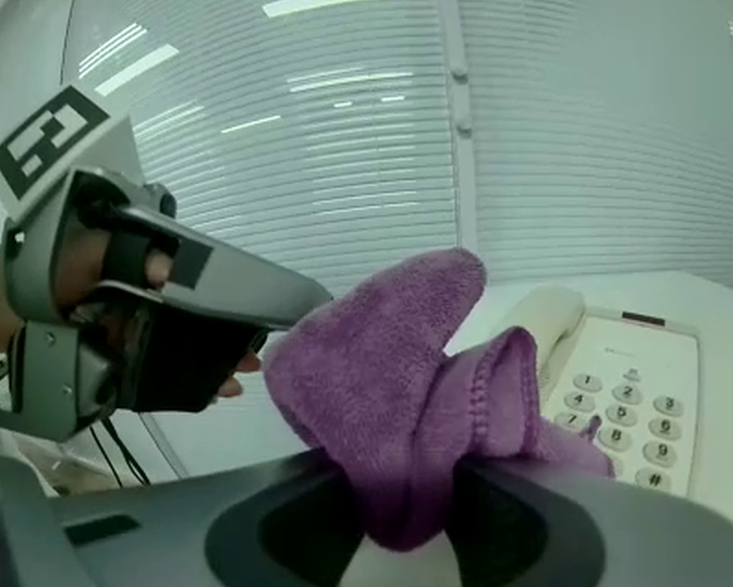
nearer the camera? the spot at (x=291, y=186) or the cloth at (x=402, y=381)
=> The cloth at (x=402, y=381).
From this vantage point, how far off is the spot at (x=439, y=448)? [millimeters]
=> Approx. 81 mm.
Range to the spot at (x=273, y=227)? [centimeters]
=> Approx. 59.1 cm.
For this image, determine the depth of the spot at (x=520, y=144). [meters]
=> Approx. 0.487 m.
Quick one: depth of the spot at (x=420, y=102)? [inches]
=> Approx. 19.2 in.
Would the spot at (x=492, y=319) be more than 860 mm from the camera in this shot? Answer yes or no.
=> No.
